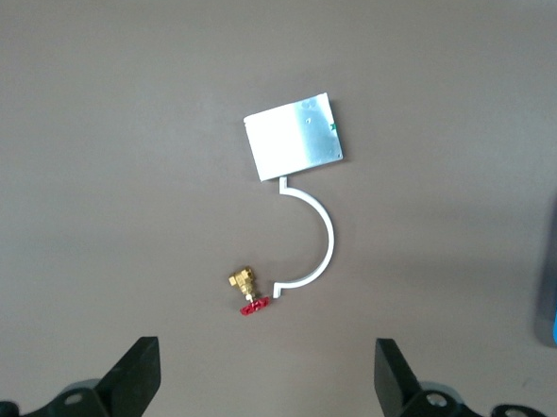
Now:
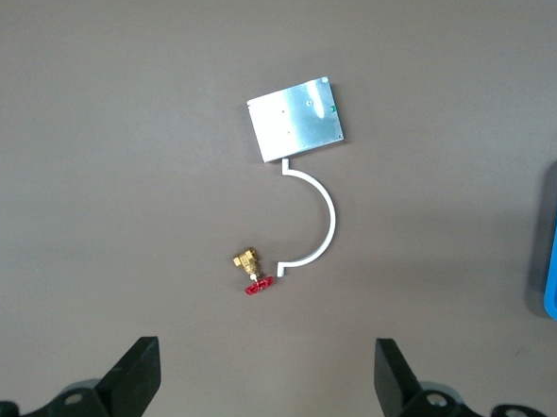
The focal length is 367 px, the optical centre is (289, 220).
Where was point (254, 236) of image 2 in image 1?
[251, 255]
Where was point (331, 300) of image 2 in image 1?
[329, 322]
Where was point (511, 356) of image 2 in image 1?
[517, 386]
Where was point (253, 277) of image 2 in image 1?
[249, 298]
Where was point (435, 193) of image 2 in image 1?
[439, 215]
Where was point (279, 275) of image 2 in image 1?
[276, 296]
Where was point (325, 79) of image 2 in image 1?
[324, 96]
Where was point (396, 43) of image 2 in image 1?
[399, 59]
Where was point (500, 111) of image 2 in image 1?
[509, 131]
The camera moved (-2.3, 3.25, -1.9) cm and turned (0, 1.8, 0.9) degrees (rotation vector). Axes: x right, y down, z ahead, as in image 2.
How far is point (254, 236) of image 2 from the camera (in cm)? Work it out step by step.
Match in image 1: (251, 255)
Lens distortion: small
With the camera's turn undone = (251, 255) rotated by (0, -1.8, -0.9) degrees = (240, 256)
Disparity in y = 256 - 236 = 20 px
Pixels from centre = 256 - 220 = 36 px
Depth = (focal length × move down - pixels from centre × move ahead) / disparity = (367 × 3.25 - 36 × (-1.9)) / 20 = (1192.75 - (-68.4)) / 20 = 1261.15 / 20 = 63.1 cm
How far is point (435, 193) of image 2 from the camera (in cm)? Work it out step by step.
Match in image 1: (439, 215)
Lens distortion: small
With the camera's turn undone = (439, 215) rotated by (0, -1.8, -0.9) degrees = (426, 213)
Disparity in y = 213 - 193 = 20 px
Pixels from centre = 213 - 220 = -7 px
Depth = (focal length × move down - pixels from centre × move ahead) / disparity = (367 × 3.25 - (-7) × (-1.9)) / 20 = (1192.75 - 13.3) / 20 = 1179.45 / 20 = 59.0 cm
